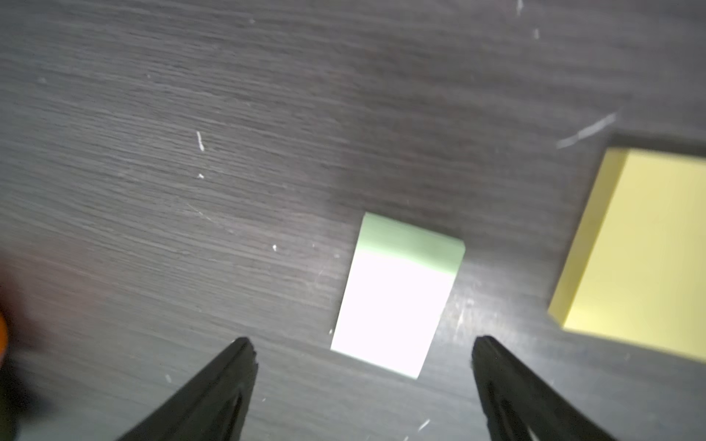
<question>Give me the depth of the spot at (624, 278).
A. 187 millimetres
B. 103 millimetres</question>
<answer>B</answer>
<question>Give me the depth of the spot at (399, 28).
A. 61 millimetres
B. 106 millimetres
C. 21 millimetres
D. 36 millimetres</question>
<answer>B</answer>
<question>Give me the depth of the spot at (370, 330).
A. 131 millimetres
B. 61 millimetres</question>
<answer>A</answer>
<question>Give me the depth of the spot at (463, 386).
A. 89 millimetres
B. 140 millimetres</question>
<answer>B</answer>
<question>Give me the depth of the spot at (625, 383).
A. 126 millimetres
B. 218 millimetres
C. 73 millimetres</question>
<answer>A</answer>
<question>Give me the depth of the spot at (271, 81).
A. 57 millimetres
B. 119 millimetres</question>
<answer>B</answer>
